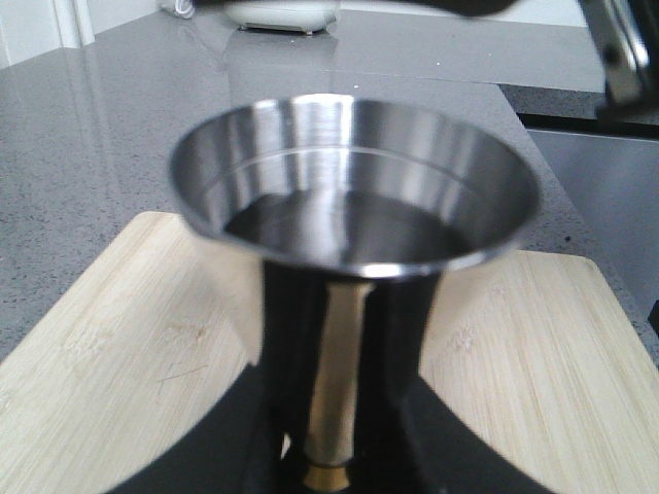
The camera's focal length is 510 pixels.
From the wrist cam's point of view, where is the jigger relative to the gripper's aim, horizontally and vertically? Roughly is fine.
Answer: 1 mm to the right, then 44 mm up
